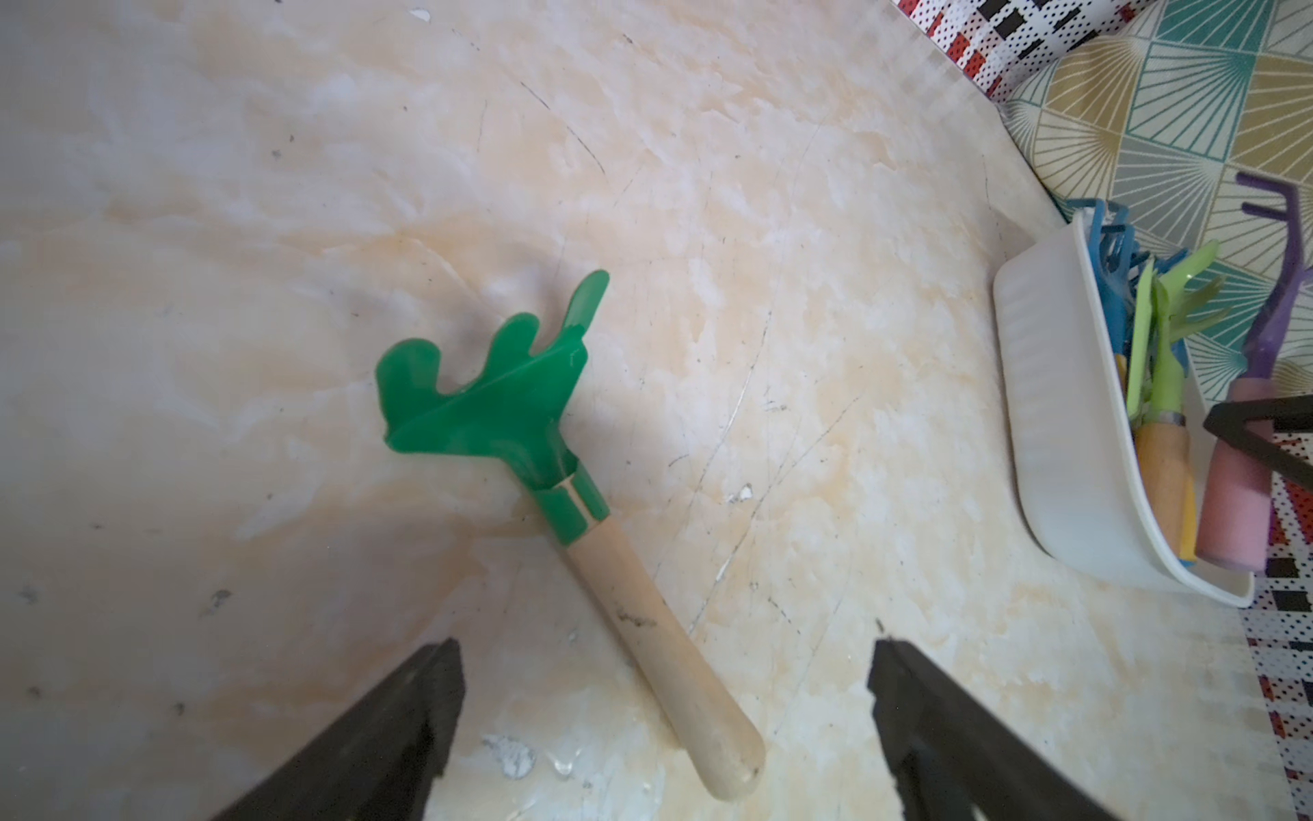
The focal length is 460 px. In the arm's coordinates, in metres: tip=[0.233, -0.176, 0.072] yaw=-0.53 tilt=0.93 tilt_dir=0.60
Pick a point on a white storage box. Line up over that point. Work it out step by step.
White storage box: at (1073, 449)
Going straight down, the gripper lands at: (562, 636)
Gap right in the image: about 0.292 m
Gap up in the image: about 0.084 m
Image right, in the arm's axes = (cos(yaw), sin(yaw)) = (cos(-0.53), sin(-0.53)) = (0.863, -0.506)
Image up, in the arm's axes = (-sin(yaw), cos(yaw)) = (0.506, 0.863)
Move = gap right * image right + gap up * image up = 0.292 * (0.863, -0.506) + 0.084 * (0.506, 0.863) = (0.294, -0.075) m
Target = tip + move = (0.233, -0.176) + (0.294, -0.075) = (0.527, -0.251) m
Length of the move = sqrt(0.294^2 + (-0.075)^2) = 0.303 m
Lined up already (within 0.02 m)? 0.303 >= 0.02, so no
